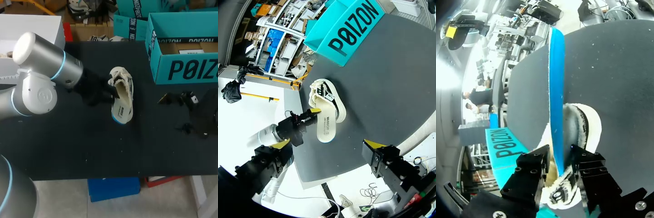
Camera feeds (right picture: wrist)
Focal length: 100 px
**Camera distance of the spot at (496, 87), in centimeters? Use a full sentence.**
Seen from the camera, the spot at (496, 87) lies at a depth of 142.1 cm.

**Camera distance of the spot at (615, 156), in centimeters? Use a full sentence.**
Seen from the camera, the spot at (615, 156) lies at a depth of 10.5 cm.

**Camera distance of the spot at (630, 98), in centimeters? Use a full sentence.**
Seen from the camera, the spot at (630, 98) lies at a depth of 9.4 cm.

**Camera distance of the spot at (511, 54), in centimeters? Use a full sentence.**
Seen from the camera, the spot at (511, 54) lies at a depth of 270.4 cm.

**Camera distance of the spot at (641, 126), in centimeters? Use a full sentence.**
Seen from the camera, the spot at (641, 126) lies at a depth of 7.7 cm.

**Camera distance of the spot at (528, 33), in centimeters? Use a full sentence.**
Seen from the camera, the spot at (528, 33) lies at a depth of 139.7 cm.

